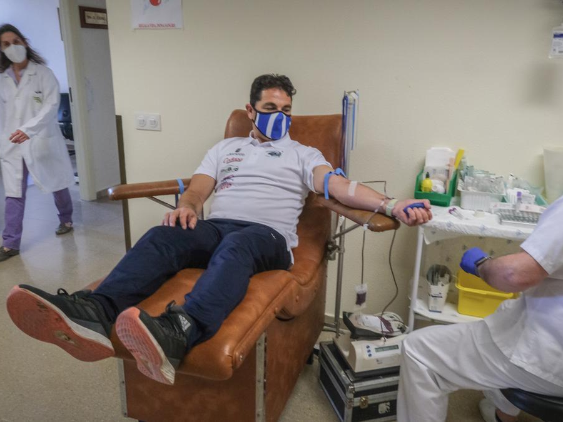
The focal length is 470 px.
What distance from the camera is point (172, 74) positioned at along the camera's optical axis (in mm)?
2337

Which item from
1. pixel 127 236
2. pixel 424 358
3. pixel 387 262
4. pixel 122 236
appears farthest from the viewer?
pixel 122 236

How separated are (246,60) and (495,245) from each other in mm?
1371

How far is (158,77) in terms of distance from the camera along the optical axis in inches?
93.4

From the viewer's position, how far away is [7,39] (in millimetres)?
2796

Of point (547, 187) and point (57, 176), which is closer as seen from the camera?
point (547, 187)

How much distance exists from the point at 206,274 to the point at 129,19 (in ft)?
5.33

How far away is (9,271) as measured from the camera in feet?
9.03

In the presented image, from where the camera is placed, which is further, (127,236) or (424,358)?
(127,236)

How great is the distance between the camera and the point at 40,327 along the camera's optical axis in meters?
1.17

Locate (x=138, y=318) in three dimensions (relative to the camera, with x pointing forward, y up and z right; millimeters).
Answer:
(1054, -238, -316)

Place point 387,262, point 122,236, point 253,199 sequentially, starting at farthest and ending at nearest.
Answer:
point 122,236, point 387,262, point 253,199

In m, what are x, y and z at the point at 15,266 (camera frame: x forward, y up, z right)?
(2.83, -0.32, -1.57)

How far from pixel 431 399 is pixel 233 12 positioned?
177cm

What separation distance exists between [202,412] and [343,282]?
1.06 m

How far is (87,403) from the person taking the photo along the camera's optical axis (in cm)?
172

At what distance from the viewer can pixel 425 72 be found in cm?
191

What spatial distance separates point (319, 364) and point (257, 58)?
136cm

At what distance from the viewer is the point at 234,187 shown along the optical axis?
72.1 inches

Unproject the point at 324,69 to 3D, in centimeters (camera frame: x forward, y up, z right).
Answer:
(206, 61, 19)

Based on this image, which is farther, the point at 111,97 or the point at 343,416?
the point at 111,97

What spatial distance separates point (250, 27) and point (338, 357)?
1463 millimetres

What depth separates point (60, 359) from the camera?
1971mm
